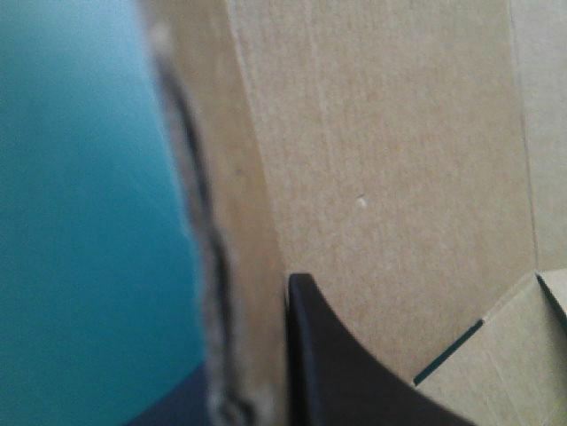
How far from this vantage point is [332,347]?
0.080 metres

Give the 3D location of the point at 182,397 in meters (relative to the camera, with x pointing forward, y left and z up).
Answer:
(0.066, 0.014, -0.031)

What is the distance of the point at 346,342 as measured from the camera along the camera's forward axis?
0.082 meters

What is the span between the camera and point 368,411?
0.197ft

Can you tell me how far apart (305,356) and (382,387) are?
0.052 ft

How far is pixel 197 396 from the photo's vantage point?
0.066 m

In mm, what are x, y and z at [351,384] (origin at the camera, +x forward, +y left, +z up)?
(68, -11, -30)

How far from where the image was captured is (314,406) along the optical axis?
6.2 cm

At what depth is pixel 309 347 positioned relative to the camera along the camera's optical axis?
80 mm

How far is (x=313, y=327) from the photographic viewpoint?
0.286 ft

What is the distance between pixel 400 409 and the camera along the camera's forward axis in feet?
0.197

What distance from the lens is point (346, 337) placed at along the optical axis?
0.084 meters

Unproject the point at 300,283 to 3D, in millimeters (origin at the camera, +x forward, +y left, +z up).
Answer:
(109, -5, -23)
